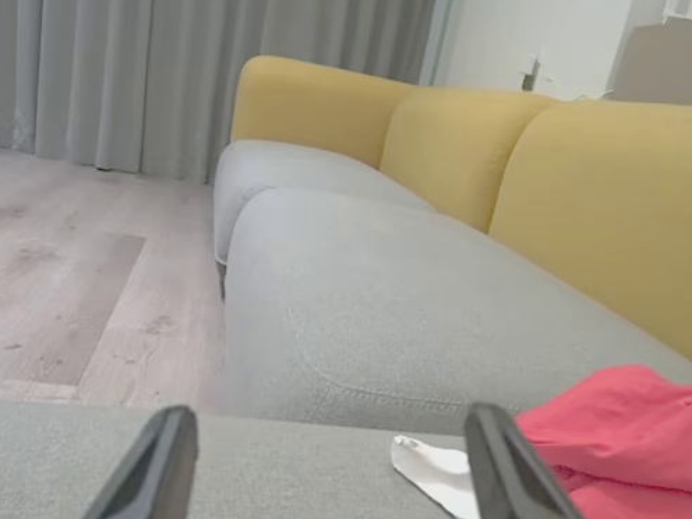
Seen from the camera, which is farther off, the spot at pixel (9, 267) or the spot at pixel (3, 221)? spot at pixel (3, 221)
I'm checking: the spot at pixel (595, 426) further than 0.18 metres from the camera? yes
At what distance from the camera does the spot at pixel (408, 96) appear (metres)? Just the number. 2.7
